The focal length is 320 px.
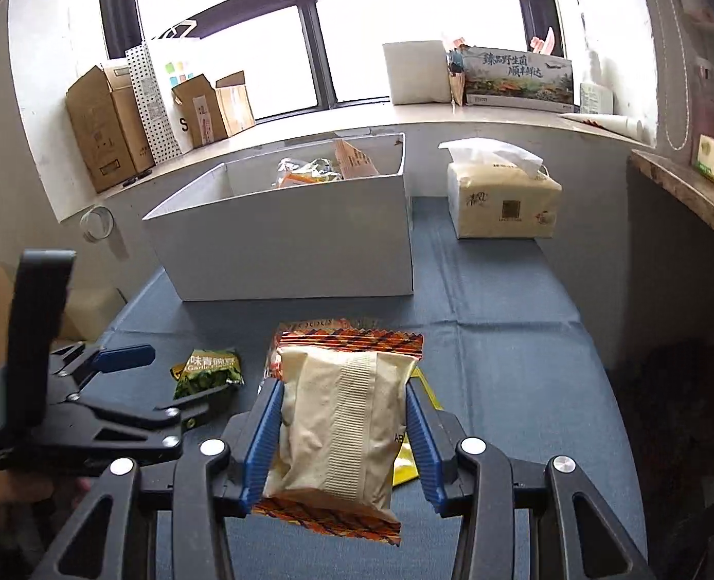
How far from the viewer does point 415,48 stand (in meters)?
0.613

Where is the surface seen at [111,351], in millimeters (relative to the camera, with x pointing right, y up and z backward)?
(-192, -47, -190)

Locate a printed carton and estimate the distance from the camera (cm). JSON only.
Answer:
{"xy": [517, 76], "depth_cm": 55.8}

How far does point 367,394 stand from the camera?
108mm

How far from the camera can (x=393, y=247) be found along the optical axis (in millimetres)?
274

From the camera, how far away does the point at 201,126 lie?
738 mm

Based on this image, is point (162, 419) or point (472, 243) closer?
point (162, 419)

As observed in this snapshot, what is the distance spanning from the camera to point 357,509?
88mm

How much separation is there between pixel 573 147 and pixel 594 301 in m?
0.348

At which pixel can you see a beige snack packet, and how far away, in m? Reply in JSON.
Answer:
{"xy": [340, 424], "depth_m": 0.102}

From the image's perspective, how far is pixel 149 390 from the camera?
0.246 m

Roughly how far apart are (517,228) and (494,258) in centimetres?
6.1

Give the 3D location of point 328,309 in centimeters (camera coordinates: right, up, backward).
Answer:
(-2.8, -1.9, -30.6)

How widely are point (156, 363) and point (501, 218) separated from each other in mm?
421

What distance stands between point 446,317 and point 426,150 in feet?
0.979

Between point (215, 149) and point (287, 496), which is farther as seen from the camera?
point (215, 149)

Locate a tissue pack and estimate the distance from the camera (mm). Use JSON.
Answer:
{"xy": [499, 201], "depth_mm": 334}

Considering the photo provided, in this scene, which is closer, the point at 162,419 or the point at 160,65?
the point at 162,419

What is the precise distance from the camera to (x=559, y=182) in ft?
1.414

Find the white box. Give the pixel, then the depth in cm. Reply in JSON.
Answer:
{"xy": [289, 237], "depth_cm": 28.1}

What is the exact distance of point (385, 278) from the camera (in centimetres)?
29.6
